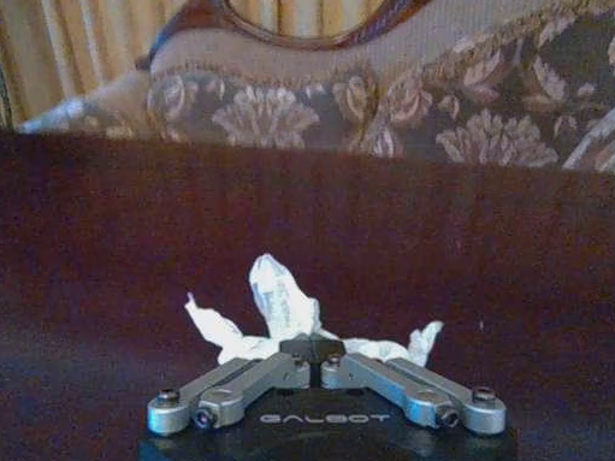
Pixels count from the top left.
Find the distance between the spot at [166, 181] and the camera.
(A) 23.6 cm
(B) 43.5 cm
(B) 43.5 cm
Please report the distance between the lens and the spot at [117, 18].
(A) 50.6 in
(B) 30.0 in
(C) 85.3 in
(C) 85.3 in
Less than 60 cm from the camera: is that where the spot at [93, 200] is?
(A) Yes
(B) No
(A) Yes
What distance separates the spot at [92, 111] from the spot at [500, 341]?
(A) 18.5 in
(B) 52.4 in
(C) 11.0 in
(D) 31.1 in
(B) 52.4 in
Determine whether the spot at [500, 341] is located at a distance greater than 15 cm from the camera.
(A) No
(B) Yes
(B) Yes
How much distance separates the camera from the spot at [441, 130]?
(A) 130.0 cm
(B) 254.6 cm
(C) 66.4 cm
(A) 130.0 cm
